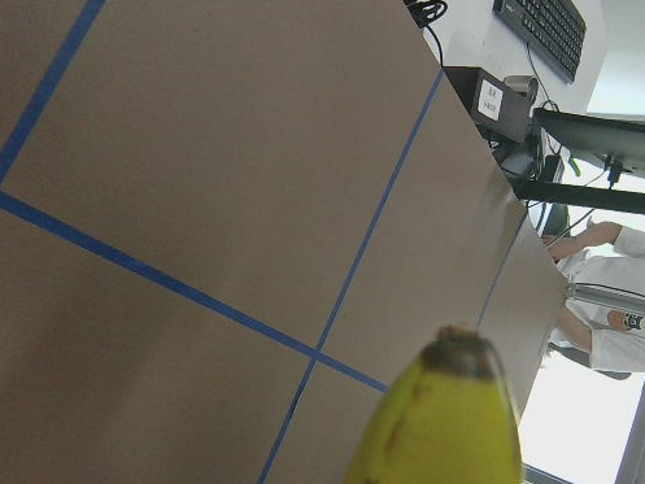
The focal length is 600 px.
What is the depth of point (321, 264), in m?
0.666
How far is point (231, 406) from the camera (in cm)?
59.8
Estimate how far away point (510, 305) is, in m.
1.141
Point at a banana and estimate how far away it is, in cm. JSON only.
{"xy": [432, 479], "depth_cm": 11.6}
